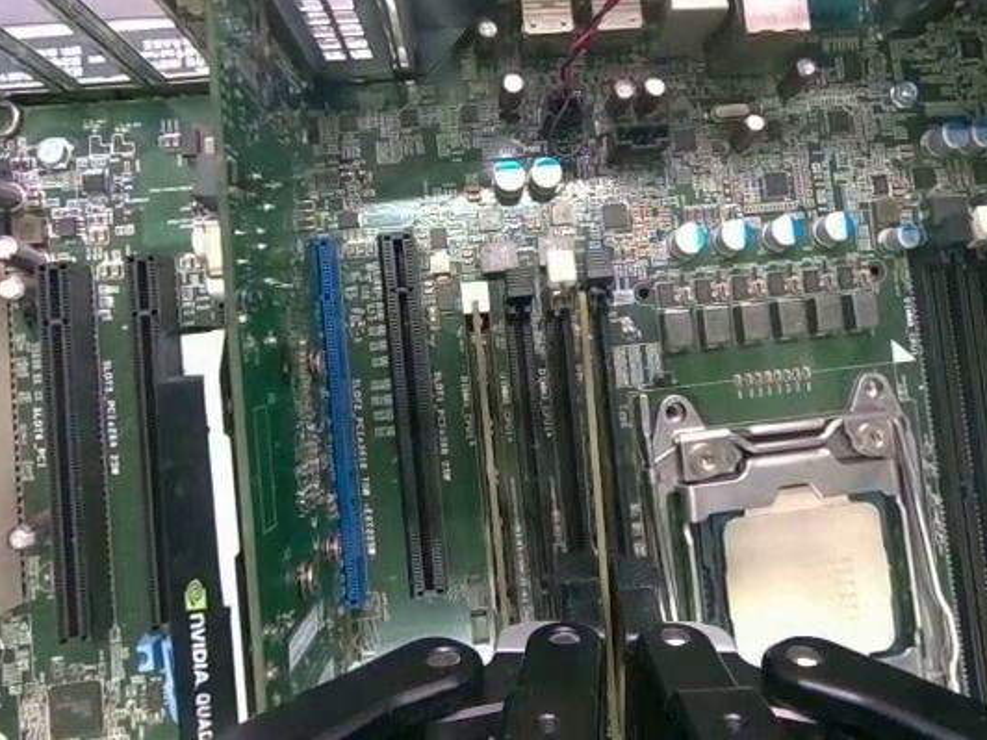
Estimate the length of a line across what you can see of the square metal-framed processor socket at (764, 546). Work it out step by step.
Physical span ≈ 7.3 cm
Edges: (663, 558), (930, 528)
Apparent span = √((930 − 663)² + (558 − 528)²) = 269 px
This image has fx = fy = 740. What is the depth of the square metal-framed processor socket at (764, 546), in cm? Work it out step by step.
Depth = focal length × physical span ÷ apparent span = 740 × 7.3 ÷ 269 = 20.1 cm
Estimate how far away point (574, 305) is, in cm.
18.5
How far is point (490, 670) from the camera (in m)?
0.102
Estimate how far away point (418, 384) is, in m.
0.186
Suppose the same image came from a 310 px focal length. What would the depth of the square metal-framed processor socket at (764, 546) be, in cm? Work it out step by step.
Depth = focal length × physical span ÷ apparent span = 310 × 7.3 ÷ 269 = 8.4 cm
